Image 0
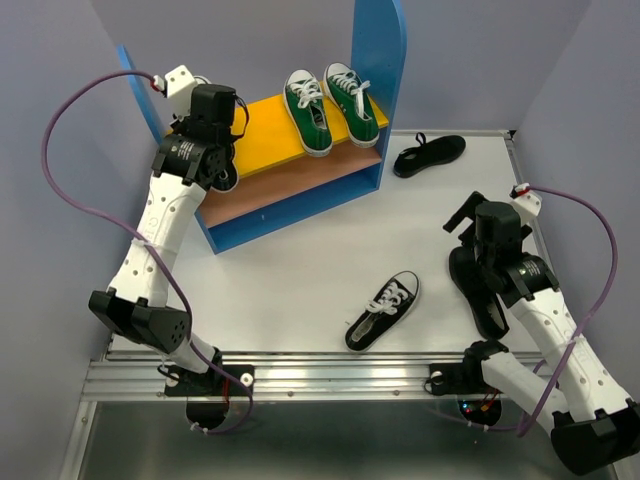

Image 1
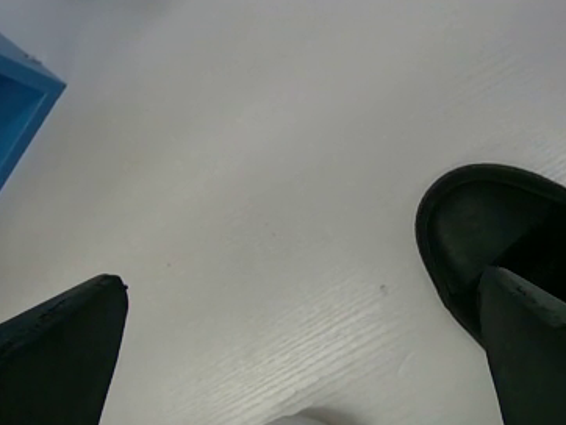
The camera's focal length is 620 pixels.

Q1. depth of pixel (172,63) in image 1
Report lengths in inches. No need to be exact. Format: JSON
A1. {"value_in": 17}

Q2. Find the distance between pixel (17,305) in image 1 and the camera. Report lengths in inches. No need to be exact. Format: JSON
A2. {"value_in": 17}

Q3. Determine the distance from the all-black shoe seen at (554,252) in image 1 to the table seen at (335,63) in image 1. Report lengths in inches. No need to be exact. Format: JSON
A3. {"value_in": 7}

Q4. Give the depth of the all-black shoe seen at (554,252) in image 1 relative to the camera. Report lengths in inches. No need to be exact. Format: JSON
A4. {"value_in": 11}

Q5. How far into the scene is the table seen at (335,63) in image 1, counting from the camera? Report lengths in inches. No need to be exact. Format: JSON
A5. {"value_in": 15}

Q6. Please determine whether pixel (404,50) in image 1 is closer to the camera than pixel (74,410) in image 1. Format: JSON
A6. {"value": false}

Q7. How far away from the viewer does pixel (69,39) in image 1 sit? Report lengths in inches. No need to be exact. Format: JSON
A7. {"value_in": 18}

